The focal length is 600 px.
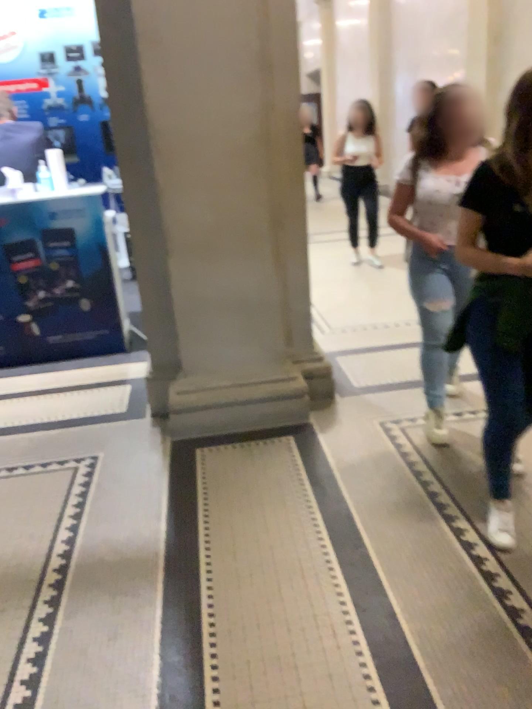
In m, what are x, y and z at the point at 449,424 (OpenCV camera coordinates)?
(0.86, 0.34, 2.83)

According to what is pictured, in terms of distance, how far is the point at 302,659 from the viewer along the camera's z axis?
1.72 meters

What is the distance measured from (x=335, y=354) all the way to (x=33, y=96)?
2.69 meters

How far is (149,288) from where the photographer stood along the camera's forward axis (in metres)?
3.06

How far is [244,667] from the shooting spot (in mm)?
1718

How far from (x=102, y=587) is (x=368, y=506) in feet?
3.41

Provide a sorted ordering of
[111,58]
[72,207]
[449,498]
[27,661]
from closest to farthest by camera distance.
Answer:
1. [27,661]
2. [449,498]
3. [111,58]
4. [72,207]

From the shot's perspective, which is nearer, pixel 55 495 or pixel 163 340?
pixel 55 495

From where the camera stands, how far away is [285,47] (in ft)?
9.12

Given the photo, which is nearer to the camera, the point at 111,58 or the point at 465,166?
the point at 465,166

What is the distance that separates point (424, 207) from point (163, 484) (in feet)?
5.54

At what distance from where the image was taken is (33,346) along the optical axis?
415cm

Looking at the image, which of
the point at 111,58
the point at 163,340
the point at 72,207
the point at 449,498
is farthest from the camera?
the point at 72,207

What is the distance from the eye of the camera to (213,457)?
2.84m

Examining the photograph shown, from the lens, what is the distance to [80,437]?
123 inches

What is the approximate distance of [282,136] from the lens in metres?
2.83

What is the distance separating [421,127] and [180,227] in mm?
1162

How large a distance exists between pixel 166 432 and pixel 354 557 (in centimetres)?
129

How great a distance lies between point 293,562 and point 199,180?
66.1 inches

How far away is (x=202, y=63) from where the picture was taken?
2.53m

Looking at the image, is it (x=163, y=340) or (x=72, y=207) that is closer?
(x=163, y=340)

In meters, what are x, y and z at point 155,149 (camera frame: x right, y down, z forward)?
(-0.51, -0.93, 2.74)

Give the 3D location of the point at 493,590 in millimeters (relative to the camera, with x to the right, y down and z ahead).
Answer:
(726, 763, 1918)
